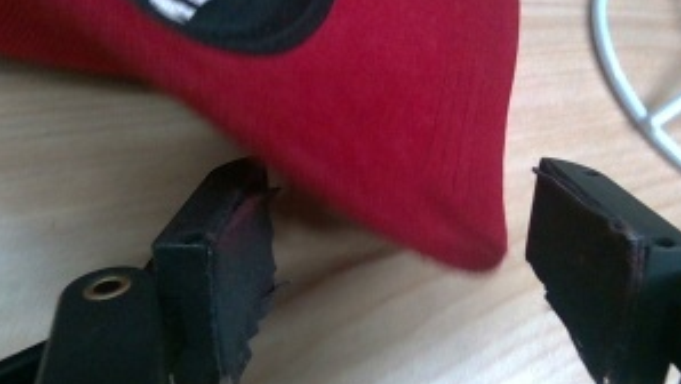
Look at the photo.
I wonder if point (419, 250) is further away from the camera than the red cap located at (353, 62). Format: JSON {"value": false}
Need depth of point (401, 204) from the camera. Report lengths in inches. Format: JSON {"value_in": 6}
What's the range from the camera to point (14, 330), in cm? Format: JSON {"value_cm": 12}
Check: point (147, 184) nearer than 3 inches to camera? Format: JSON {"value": false}
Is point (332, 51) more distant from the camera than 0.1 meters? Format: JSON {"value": true}
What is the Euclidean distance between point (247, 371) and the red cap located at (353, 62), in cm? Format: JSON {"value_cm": 10}
